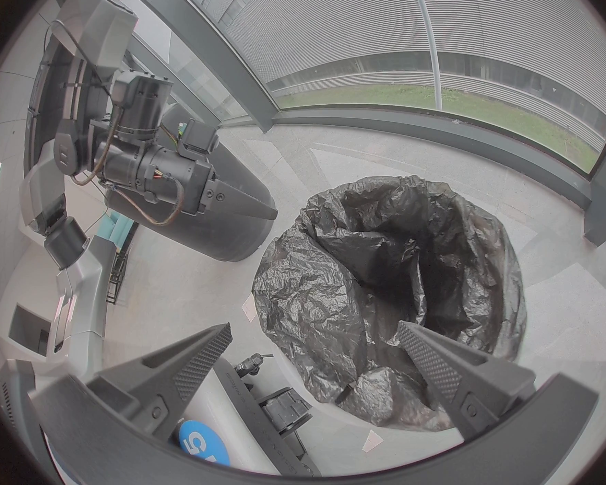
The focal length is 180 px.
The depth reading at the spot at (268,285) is 22.2 centimeters.
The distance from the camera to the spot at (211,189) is 18.6 centimeters.
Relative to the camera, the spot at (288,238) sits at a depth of 25.0 centimeters.
